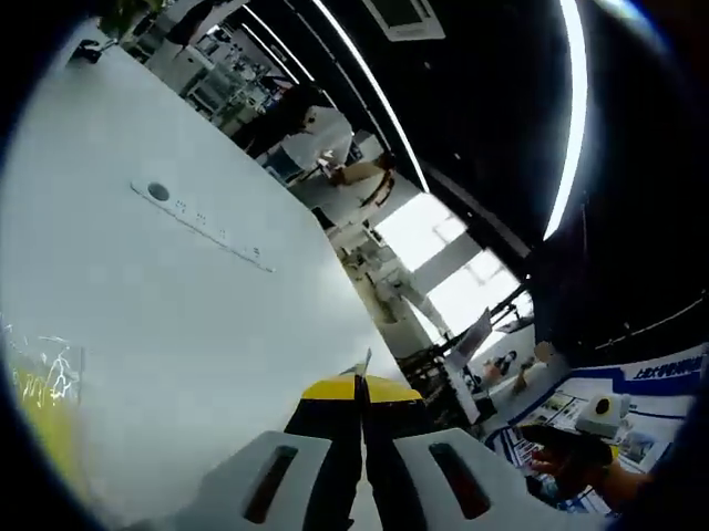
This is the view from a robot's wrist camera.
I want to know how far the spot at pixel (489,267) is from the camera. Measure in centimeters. around 445.5 centimeters
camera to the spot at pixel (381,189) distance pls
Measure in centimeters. around 206.7 centimeters
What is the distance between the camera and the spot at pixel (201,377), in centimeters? around 16.4 centimeters
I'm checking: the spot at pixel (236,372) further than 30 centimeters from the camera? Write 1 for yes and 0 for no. 0
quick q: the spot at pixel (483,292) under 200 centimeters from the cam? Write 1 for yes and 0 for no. 0
